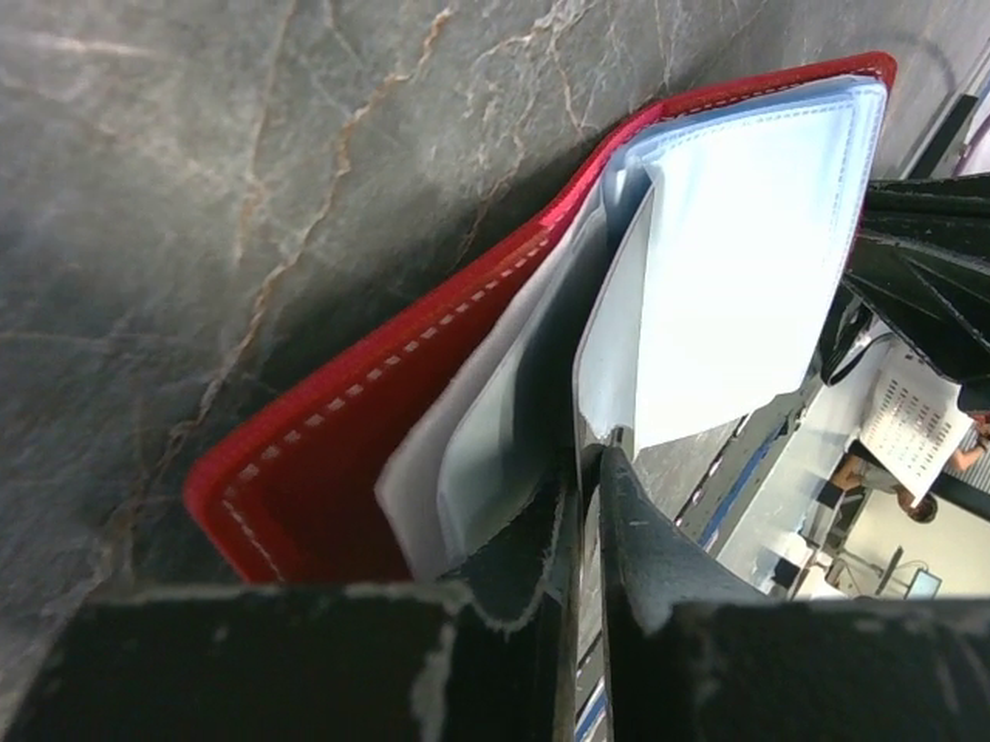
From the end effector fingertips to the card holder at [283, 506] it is 3 inches.
